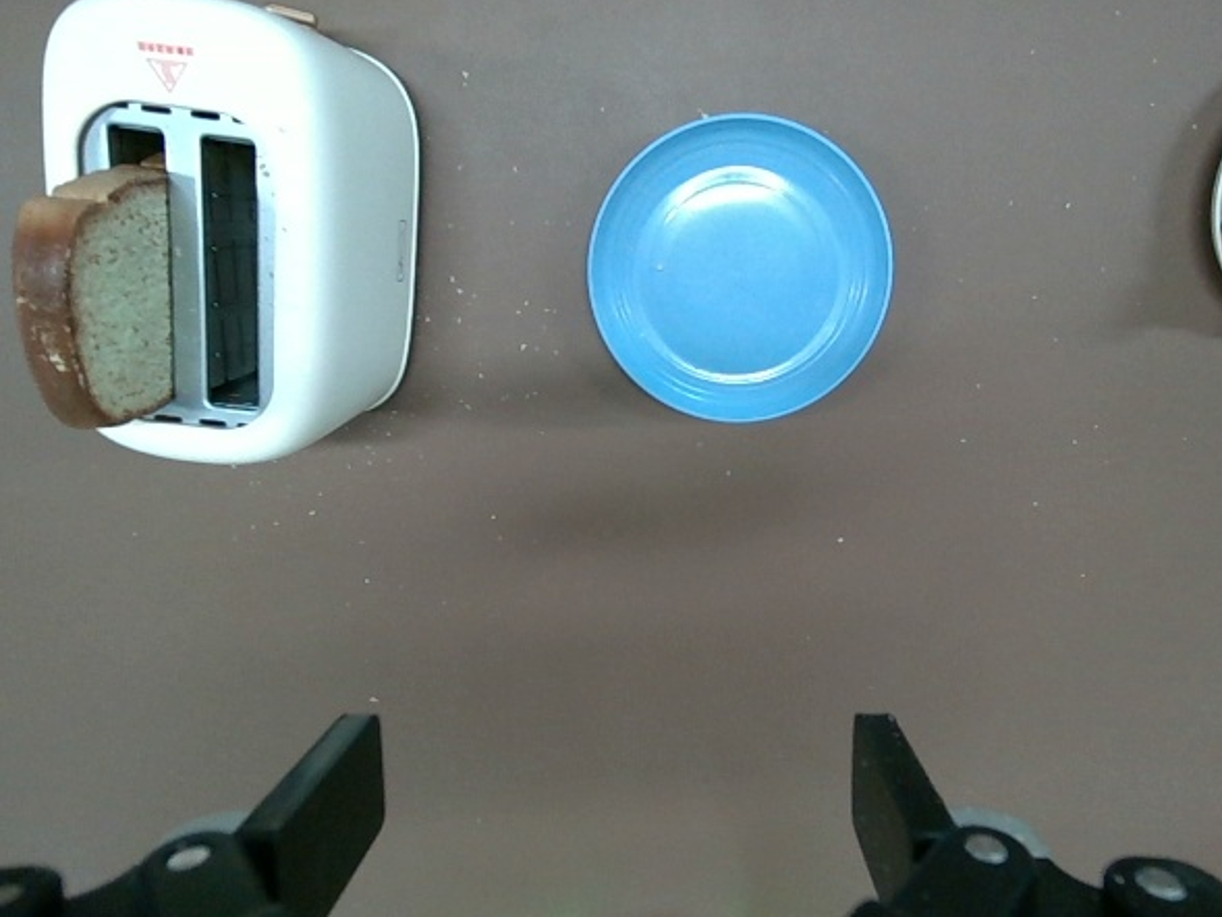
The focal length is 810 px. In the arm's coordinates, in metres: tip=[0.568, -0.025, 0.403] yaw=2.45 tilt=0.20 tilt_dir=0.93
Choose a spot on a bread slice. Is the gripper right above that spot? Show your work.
Bread slice: at (94, 241)
Where the gripper would land: (648, 354)
Offset right in the image ≈ -0.220 m
Offset up in the image ≈ 0.092 m
Image right, in the arm's axes = (cos(yaw), sin(yaw)) = (cos(2.45), sin(2.45)) = (-0.770, 0.638)
Image up, in the arm's axes = (-sin(yaw), cos(yaw)) = (-0.638, -0.770)
Move = offset right * image right + offset up * image up = -0.220 * (-0.770, 0.638) + 0.092 * (-0.638, -0.770) = (0.111, -0.211) m
New position = tip + move = (0.568, -0.025) + (0.111, -0.211) = (0.679, -0.236) m
Length of the move = sqrt(0.111^2 + (-0.211)^2) = 0.238 m
Lined up (within 0.02 m)? 0.238 >= 0.02, so no
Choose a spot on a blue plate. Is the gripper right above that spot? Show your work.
Blue plate: at (739, 241)
Where the gripper would land: (648, 354)
Offset right in the image ≈ 0.062 m
Offset up in the image ≈ 0.073 m
Image right, in the arm's axes = (cos(yaw), sin(yaw)) = (cos(2.45), sin(2.45)) = (-0.770, 0.638)
Image up, in the arm's axes = (-sin(yaw), cos(yaw)) = (-0.638, -0.770)
Move = offset right * image right + offset up * image up = 0.062 * (-0.770, 0.638) + 0.073 * (-0.638, -0.770) = (-0.094, -0.017) m
New position = tip + move = (0.568, -0.025) + (-0.094, -0.017) = (0.474, -0.042) m
Length of the move = sqrt((-0.094)^2 + (-0.017)^2) = 0.096 m
Lined up (within 0.02 m)? 0.096 >= 0.02, so no
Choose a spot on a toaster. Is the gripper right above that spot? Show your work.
Toaster: at (283, 129)
Where the gripper would land: (648, 354)
Offset right in the image ≈ -0.163 m
Offset up in the image ≈ 0.137 m
Image right, in the arm's axes = (cos(yaw), sin(yaw)) = (cos(2.45), sin(2.45)) = (-0.770, 0.638)
Image up, in the arm's axes = (-sin(yaw), cos(yaw)) = (-0.638, -0.770)
Move = offset right * image right + offset up * image up = -0.163 * (-0.770, 0.638) + 0.137 * (-0.638, -0.770) = (0.038, -0.209) m
New position = tip + move = (0.568, -0.025) + (0.038, -0.209) = (0.606, -0.234) m
Length of the move = sqrt(0.038^2 + (-0.209)^2) = 0.212 m
Lined up (within 0.02 m)? 0.212 >= 0.02, so no
